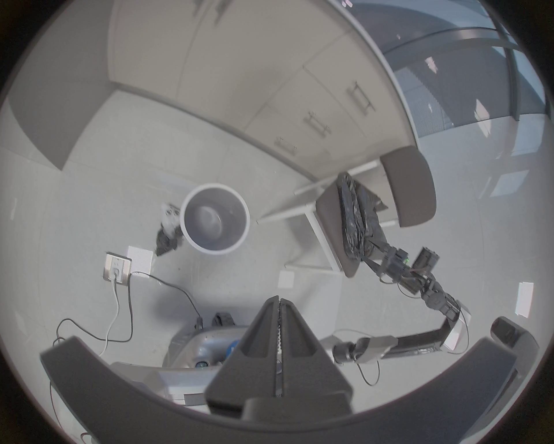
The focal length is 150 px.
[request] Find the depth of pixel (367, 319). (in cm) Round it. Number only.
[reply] 101
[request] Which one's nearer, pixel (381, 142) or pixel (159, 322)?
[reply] pixel (159, 322)
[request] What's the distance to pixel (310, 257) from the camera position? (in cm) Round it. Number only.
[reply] 108
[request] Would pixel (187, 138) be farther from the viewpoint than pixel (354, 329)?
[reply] No.
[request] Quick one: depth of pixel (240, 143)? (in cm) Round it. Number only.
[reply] 80
